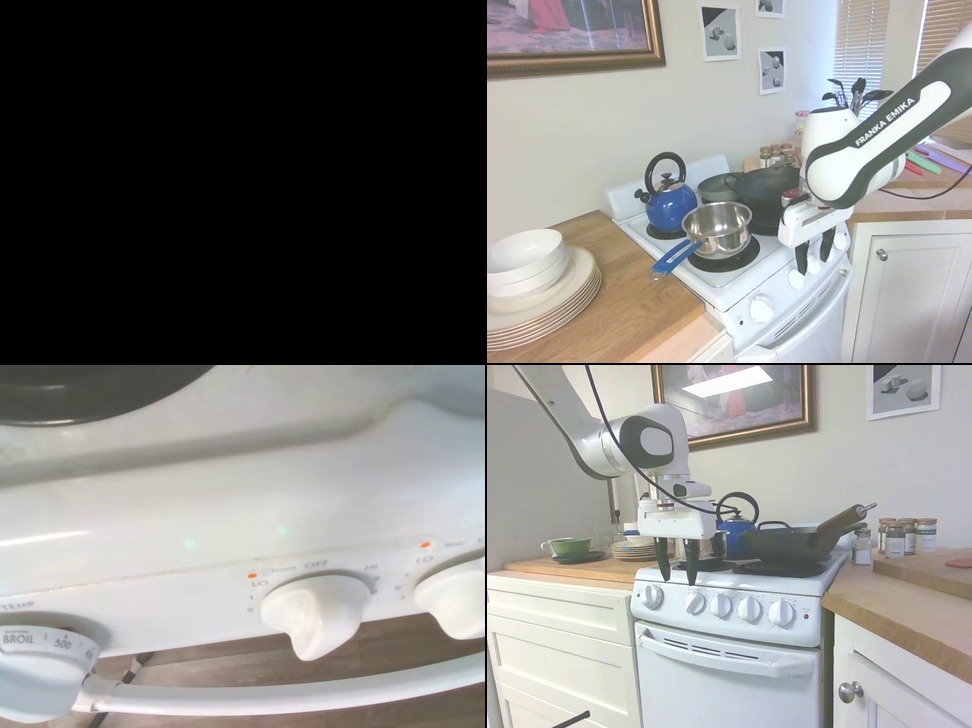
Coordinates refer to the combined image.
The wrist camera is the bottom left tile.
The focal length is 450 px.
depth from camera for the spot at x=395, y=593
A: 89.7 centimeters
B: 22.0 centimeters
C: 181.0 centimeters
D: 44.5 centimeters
B

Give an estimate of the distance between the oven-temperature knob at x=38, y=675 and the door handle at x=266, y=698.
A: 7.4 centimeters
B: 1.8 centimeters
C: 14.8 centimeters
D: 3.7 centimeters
C

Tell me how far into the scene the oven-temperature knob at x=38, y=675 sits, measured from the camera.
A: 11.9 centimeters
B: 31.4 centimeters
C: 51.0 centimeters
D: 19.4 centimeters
D

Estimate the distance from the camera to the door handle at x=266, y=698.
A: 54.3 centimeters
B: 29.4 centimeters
B

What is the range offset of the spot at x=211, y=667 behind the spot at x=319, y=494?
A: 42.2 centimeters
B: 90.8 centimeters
B

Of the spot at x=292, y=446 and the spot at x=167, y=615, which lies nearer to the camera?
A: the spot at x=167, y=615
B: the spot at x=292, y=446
B

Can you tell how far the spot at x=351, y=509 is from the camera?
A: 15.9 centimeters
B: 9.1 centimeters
A

